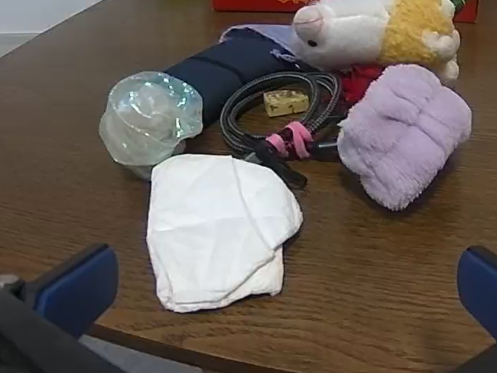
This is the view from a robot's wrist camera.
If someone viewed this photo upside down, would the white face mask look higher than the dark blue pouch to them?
yes
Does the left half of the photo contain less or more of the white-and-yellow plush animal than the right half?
less
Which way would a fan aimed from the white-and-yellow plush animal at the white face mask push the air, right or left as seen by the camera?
left
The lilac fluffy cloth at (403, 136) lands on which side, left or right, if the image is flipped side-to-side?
left
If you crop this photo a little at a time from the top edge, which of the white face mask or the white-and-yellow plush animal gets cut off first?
the white-and-yellow plush animal
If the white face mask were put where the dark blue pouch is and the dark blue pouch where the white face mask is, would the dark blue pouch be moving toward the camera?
yes
